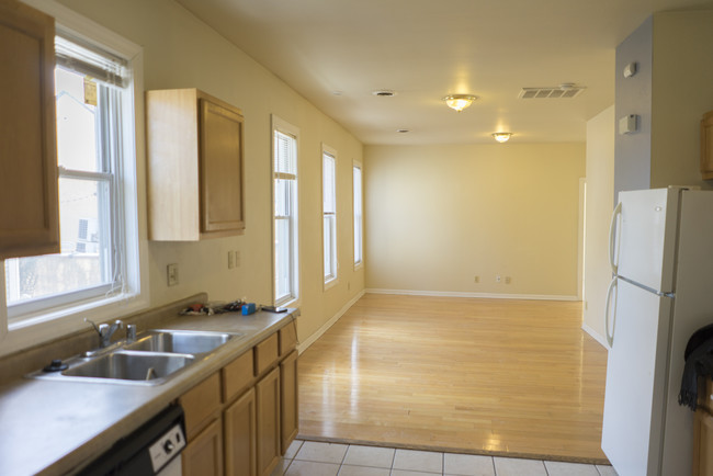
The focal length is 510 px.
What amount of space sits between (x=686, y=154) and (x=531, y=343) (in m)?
3.28

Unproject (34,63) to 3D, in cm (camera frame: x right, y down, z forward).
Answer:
(-94, -51, 148)

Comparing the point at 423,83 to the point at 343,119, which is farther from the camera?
the point at 343,119

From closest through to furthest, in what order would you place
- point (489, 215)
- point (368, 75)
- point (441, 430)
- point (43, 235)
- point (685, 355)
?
point (43, 235), point (685, 355), point (441, 430), point (368, 75), point (489, 215)

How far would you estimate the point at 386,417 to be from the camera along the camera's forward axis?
12.1ft

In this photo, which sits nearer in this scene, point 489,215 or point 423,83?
point 423,83

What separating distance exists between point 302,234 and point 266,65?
1.80m

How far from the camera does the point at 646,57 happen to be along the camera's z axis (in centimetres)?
313

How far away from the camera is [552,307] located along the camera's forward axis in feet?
26.1

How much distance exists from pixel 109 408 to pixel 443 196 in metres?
7.82

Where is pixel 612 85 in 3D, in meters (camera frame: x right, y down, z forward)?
(2.33, -1.39, 4.64)

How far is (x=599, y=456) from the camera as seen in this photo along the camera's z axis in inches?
122

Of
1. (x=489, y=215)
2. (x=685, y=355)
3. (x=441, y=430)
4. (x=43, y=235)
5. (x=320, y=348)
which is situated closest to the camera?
(x=43, y=235)

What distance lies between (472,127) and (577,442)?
188 inches

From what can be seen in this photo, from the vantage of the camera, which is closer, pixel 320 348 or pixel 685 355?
pixel 685 355

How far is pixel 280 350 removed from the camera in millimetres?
2766

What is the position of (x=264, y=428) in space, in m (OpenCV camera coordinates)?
(-0.46, 0.96, 2.58)

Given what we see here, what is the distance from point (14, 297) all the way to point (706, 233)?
2.93 metres

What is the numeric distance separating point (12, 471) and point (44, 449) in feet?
0.34

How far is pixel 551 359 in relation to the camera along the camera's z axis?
5.23 meters

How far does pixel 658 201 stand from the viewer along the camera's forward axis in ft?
7.88

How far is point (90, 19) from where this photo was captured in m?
2.18

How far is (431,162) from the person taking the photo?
891 cm
